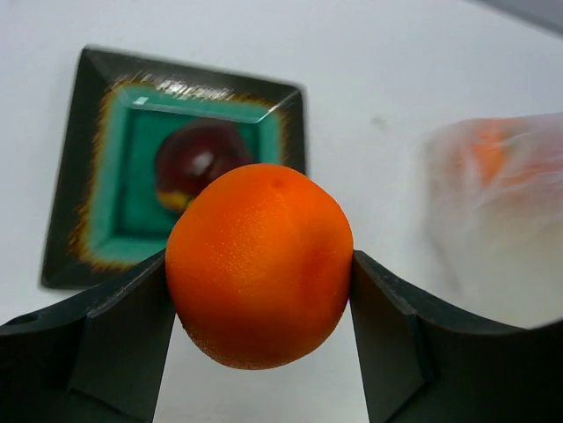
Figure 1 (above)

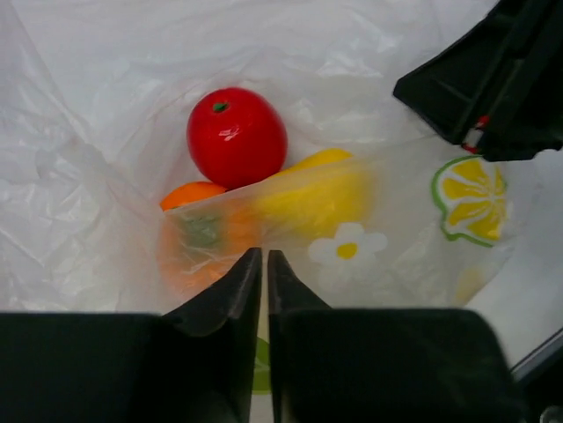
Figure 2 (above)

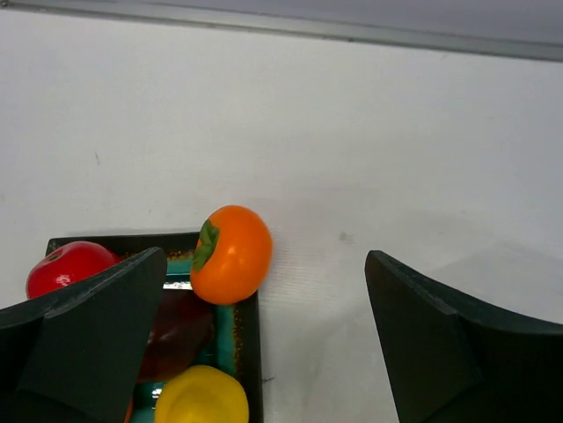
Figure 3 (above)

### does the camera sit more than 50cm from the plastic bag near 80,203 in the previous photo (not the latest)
No

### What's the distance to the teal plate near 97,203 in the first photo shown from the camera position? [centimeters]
26.6

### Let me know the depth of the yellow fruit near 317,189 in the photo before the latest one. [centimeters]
24.4

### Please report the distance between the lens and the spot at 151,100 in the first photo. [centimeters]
30.6

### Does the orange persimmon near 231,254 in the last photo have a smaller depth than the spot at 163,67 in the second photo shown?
Yes

